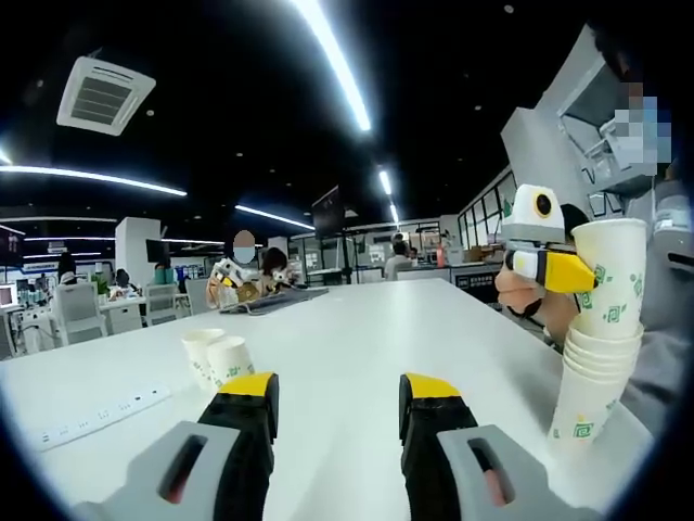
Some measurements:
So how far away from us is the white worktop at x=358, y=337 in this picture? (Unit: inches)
19.4 inches.

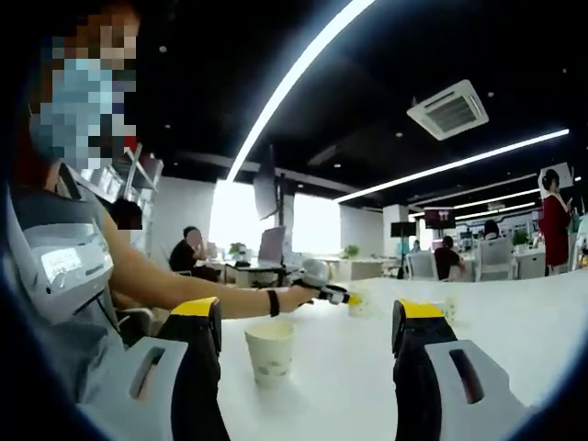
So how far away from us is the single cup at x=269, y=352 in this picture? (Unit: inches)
8.1 inches.

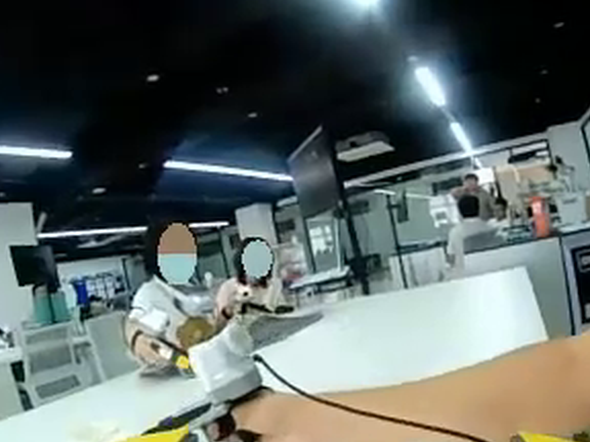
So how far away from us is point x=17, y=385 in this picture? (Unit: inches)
90.2 inches.

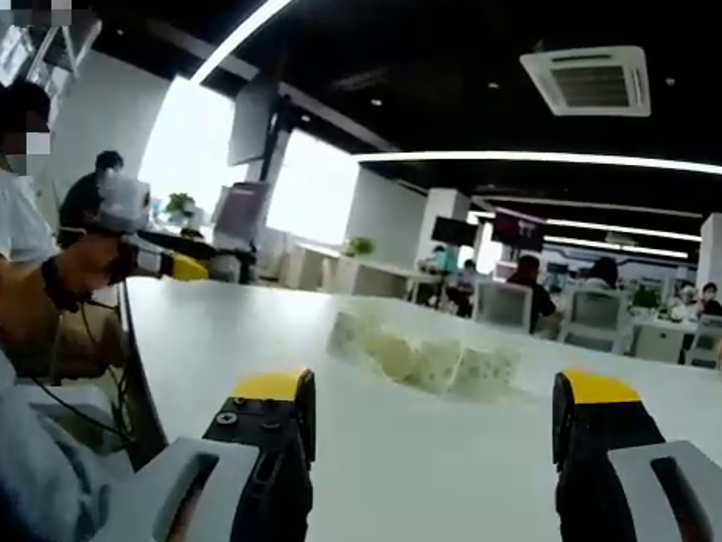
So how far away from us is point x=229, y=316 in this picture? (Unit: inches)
26.8 inches.

